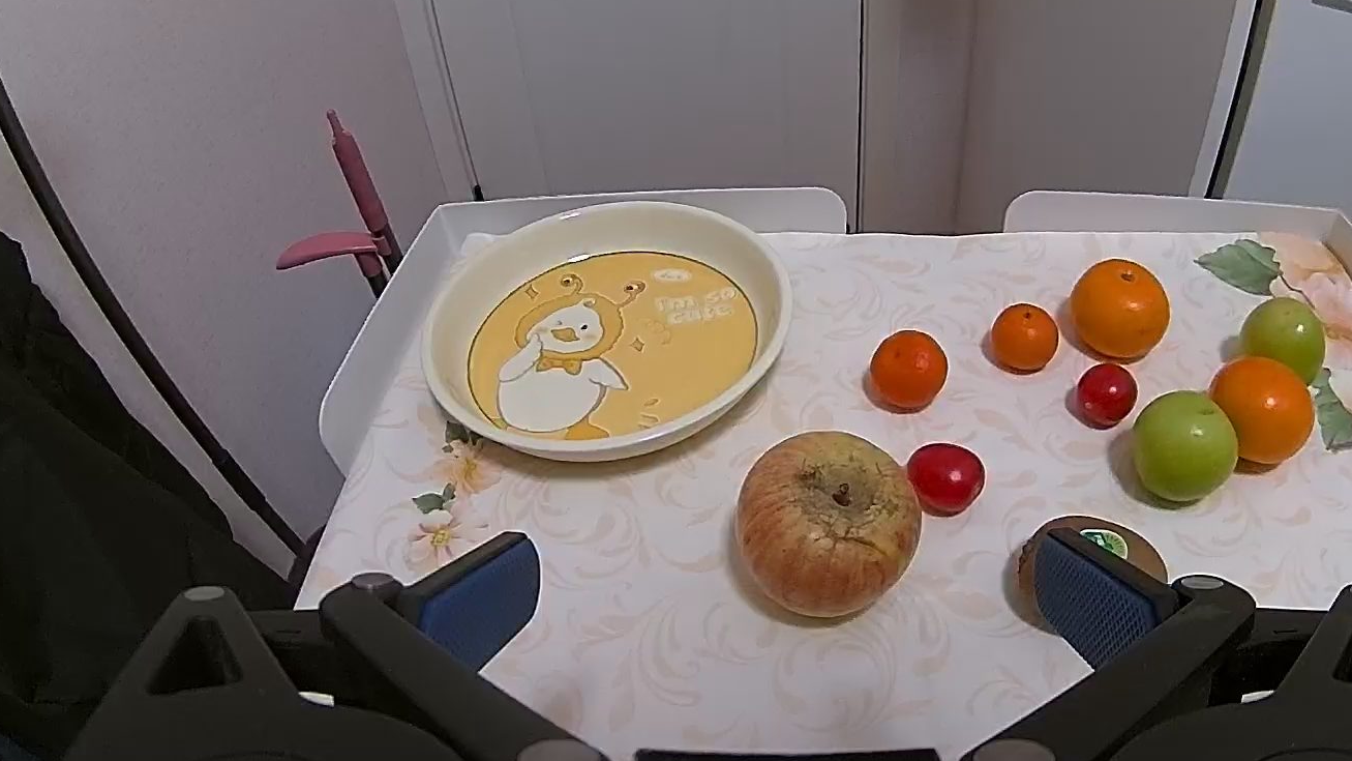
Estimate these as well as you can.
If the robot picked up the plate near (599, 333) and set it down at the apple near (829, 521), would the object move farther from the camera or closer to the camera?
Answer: closer
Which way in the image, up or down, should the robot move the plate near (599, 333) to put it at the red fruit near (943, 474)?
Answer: down
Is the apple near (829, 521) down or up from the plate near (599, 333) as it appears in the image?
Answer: down
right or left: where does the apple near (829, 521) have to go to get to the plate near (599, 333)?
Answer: left
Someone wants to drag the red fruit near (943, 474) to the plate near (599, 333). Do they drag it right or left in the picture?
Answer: left
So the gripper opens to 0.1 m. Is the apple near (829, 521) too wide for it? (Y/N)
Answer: N
